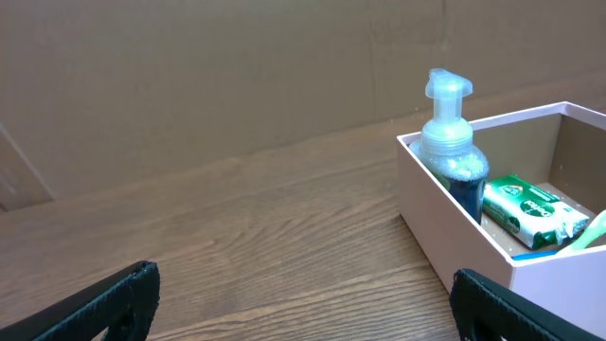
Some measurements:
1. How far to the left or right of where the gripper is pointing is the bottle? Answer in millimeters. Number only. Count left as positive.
-127
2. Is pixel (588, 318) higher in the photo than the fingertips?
no
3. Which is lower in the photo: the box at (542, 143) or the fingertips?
the fingertips
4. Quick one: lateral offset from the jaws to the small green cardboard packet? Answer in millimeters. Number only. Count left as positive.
-218
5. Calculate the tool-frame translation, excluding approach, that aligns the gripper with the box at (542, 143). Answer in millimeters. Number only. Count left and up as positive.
[-266, -49]
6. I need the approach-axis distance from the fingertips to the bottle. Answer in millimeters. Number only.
167
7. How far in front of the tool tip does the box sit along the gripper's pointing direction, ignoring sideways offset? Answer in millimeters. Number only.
248
